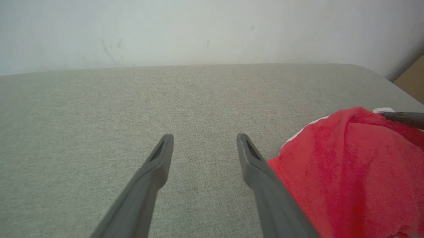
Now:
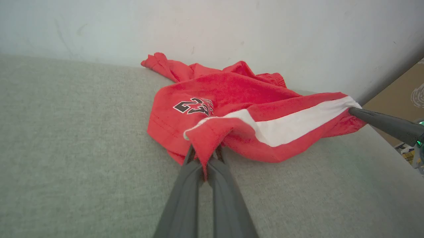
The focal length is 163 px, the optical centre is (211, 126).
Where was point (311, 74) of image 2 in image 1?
[332, 45]
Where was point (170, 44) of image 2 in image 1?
[188, 41]
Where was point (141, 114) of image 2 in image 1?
[169, 96]
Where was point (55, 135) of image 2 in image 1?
[118, 113]
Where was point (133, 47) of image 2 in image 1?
[159, 49]
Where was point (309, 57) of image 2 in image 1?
[326, 28]
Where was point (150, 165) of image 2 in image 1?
[177, 127]
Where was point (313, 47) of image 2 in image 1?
[328, 16]
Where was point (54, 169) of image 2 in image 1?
[121, 131]
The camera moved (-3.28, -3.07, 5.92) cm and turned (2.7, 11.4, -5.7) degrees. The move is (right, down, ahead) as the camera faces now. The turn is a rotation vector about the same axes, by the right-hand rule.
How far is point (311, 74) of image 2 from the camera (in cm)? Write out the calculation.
In image 1: (332, 45)
Lens distortion: too large to triangulate
Depth ~ 59.9 cm
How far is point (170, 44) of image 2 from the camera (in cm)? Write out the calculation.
In image 1: (188, 41)
Lens distortion: small
Corrected for the turn = (188, 41) rotated by (-2.7, -11.4, 5.7) degrees = (163, 44)
Disparity in x = 163 - 170 = -7 px, too small to triangulate
Depth ~ 37.4 cm
